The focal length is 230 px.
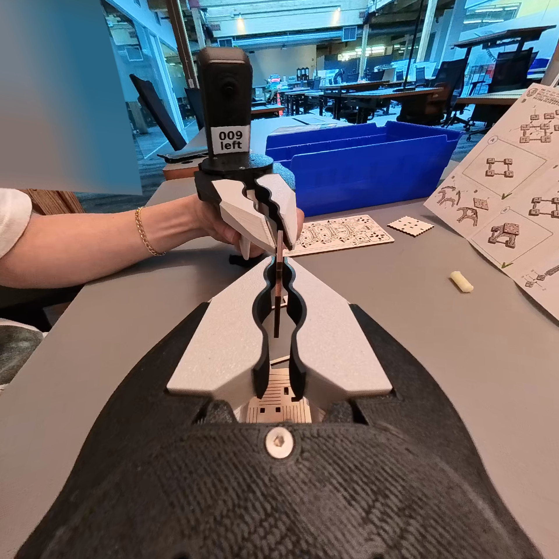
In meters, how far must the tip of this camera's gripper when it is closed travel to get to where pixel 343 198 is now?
0.30

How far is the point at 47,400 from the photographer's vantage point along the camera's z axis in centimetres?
18.8

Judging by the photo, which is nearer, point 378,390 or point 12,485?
point 378,390

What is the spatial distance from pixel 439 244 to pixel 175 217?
0.34 m

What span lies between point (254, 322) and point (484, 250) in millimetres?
331

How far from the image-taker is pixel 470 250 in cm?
29.8

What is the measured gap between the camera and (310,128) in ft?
3.40

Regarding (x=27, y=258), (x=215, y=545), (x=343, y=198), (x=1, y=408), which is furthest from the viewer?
(x=343, y=198)

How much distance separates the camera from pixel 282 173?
0.765 feet

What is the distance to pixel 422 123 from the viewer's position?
2.94 m

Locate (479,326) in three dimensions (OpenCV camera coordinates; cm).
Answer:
(18.0, 4.2, 21.1)

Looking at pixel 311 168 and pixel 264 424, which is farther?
pixel 311 168

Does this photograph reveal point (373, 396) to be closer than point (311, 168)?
Yes

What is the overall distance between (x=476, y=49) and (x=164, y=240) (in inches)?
230.01

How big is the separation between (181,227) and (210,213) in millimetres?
54

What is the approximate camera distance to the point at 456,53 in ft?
14.15

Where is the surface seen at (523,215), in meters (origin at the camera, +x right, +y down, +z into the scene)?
(0.273, -0.071, 0.262)

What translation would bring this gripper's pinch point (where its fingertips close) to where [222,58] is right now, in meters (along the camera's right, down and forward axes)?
(-0.046, -0.162, 0.034)

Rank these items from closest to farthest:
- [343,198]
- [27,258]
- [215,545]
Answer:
1. [215,545]
2. [27,258]
3. [343,198]

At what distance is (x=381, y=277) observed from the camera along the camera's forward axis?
27.2 centimetres

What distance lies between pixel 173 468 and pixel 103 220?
33.0cm

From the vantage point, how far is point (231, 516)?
0.04 m

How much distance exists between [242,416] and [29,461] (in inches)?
5.63

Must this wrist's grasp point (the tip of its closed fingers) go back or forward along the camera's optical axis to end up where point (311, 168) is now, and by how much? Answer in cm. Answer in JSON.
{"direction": "forward", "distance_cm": 19.9}

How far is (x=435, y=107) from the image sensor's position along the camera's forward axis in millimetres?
2781

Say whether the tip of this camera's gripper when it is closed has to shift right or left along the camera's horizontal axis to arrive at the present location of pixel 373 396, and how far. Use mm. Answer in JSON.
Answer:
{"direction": "right", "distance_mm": 25}

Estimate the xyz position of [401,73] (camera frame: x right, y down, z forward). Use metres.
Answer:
(2.504, -4.244, 4.832)
